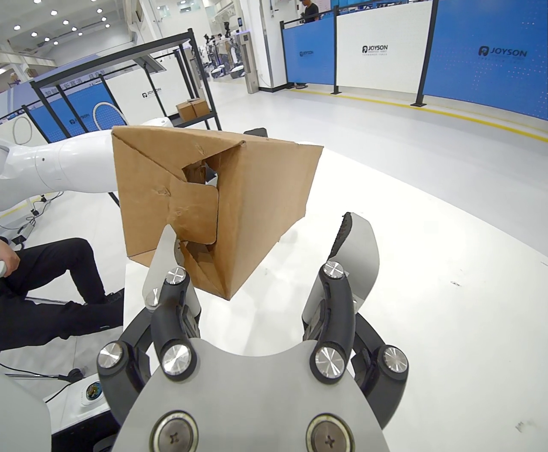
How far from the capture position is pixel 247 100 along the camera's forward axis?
3.333 metres

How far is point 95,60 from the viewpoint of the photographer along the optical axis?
844 millimetres

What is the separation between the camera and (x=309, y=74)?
2937mm

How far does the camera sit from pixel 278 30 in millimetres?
2766

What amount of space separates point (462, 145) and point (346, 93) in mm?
1767

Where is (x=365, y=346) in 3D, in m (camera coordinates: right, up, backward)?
(0.038, -0.051, -0.074)

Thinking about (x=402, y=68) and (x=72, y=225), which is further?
(x=402, y=68)

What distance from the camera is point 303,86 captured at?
3.327 metres

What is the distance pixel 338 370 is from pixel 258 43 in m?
3.679

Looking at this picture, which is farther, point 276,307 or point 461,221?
point 461,221

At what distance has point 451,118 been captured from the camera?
1.771 meters

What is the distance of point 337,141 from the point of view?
1.873m

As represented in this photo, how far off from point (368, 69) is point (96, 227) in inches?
124.66

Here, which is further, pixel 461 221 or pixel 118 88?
pixel 118 88

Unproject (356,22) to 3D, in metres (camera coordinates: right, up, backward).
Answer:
(1.005, 2.089, -2.127)

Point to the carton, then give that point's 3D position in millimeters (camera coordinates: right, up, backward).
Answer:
(206, 205), at (-31, 4, -106)

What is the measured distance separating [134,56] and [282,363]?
1.310m

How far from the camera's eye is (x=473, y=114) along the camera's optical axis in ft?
5.557
